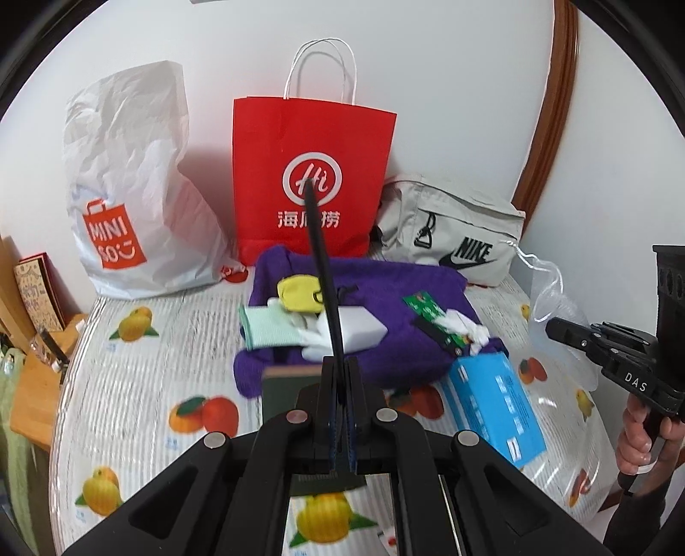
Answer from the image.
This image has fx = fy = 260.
The depth of the point at (339, 257) is 424 mm.
The point at (208, 208) and the point at (534, 243) differ in depth, and the closer of them is the point at (208, 208).
The additional distance from the camera to the point at (300, 280), beyond the point at (303, 448), is 230 mm.
The point at (420, 235) has a depth from the camera of 435 mm.
The camera depth at the point at (171, 452) is 198 mm.
distance from the point at (420, 235) to the point at (303, 448) is roughly 428 mm
A straight line from the point at (300, 280) to the point at (534, 243) would be 695 mm long.
